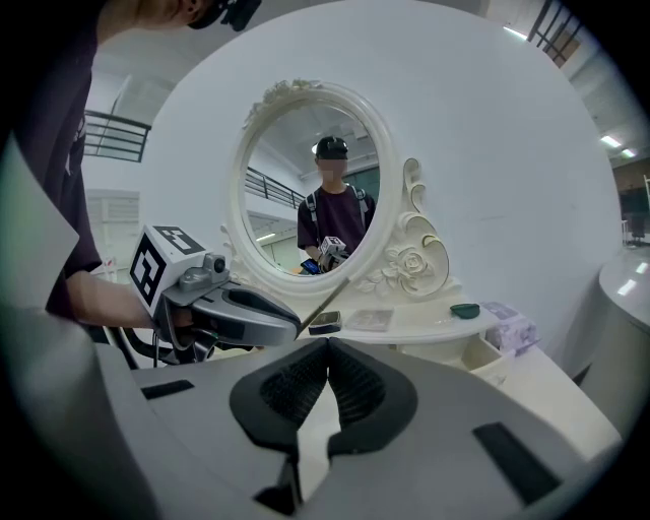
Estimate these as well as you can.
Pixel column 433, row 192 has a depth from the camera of 0.290 metres.
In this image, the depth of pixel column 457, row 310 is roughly 0.224 metres.
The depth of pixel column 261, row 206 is 3.747 metres.
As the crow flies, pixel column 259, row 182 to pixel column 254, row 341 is 4.658 metres.
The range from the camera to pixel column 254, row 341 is 0.130 metres.
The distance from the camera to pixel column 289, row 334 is 0.145 metres.
